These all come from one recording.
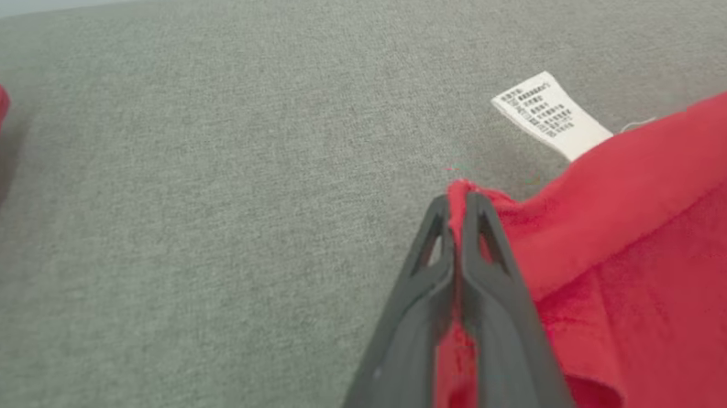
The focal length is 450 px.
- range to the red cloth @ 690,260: 5.6 inches.
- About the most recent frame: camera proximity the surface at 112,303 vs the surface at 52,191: The surface at 112,303.
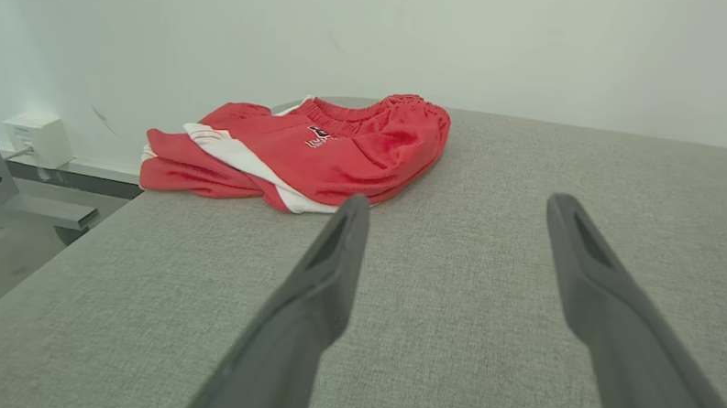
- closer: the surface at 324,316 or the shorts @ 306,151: The surface at 324,316.
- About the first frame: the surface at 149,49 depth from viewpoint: 9.5 inches.
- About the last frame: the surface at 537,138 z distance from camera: 15.8 inches.
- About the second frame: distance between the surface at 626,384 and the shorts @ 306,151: 11.9 inches.
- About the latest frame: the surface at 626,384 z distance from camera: 2.4 inches.
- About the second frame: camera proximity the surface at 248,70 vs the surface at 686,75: The surface at 686,75.
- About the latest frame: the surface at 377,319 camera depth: 9.5 inches.
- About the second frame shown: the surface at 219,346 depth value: 9.4 inches.
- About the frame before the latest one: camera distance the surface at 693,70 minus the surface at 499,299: 5.2 inches.
